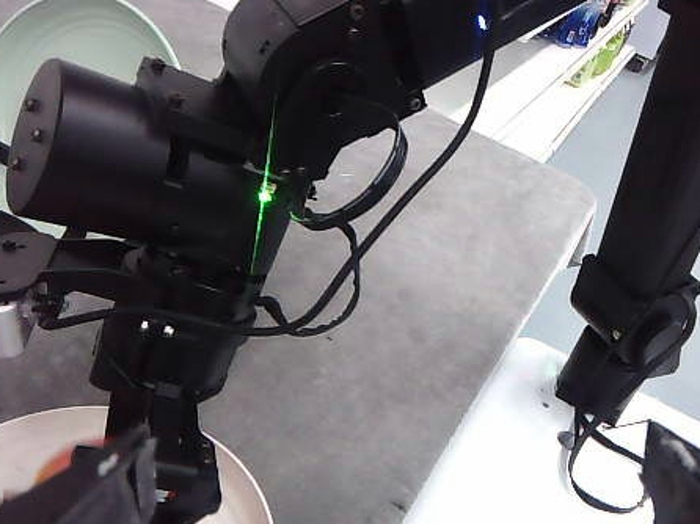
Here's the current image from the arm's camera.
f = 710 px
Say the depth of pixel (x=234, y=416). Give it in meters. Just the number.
0.504
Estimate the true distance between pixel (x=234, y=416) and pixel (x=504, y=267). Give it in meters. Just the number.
0.354
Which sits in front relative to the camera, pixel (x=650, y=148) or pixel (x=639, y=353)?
pixel (x=650, y=148)
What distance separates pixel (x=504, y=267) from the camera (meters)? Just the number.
0.740
